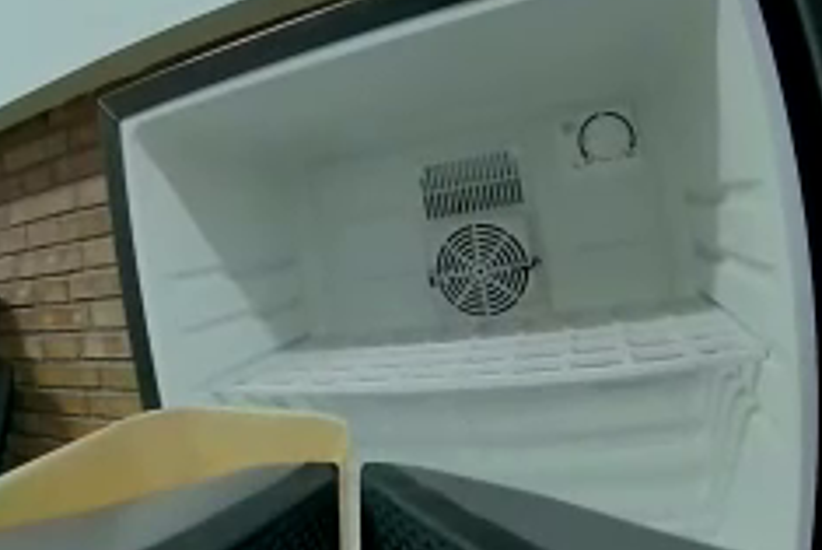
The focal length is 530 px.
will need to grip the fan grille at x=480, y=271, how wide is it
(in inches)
3.3 in

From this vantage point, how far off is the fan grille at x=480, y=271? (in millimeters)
456 mm

